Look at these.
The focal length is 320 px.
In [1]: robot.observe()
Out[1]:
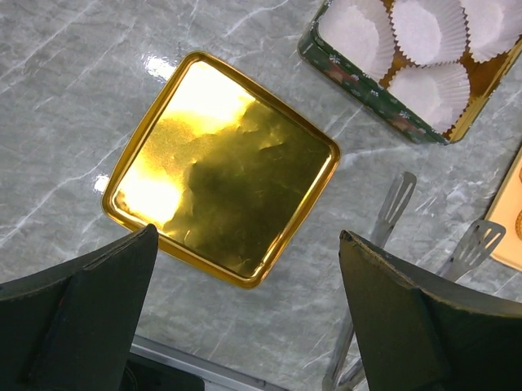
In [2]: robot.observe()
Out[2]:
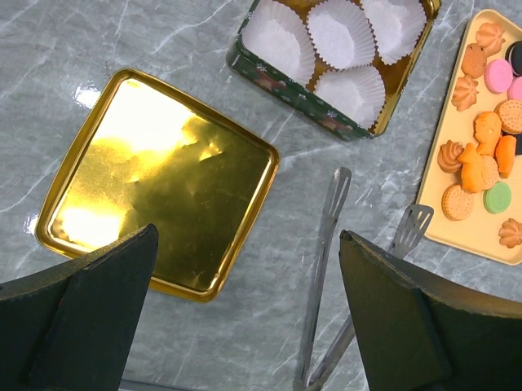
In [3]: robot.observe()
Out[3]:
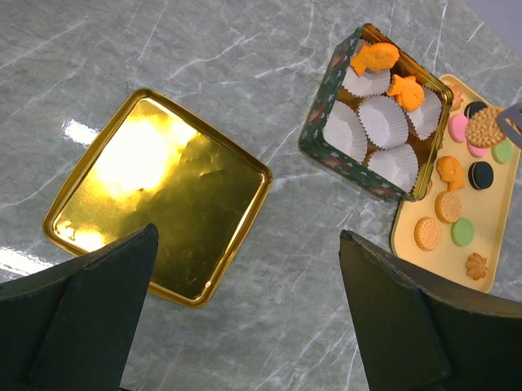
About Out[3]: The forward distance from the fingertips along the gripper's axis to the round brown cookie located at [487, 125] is 0.221 metres.
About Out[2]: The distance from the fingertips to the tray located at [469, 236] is 0.414 metres.
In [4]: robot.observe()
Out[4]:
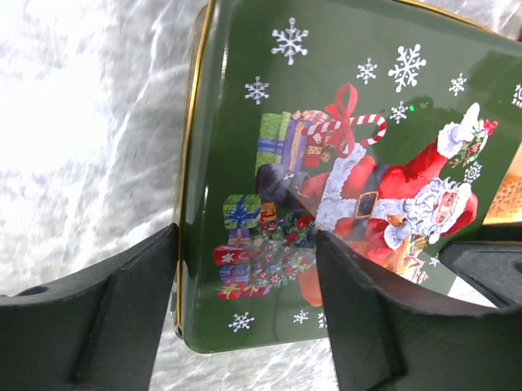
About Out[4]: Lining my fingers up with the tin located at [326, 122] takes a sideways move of 0.032 metres to the right.
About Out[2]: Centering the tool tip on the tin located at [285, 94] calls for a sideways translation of 0.029 metres to the right.
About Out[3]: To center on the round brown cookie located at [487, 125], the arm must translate right.
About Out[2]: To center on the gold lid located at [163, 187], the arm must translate left.
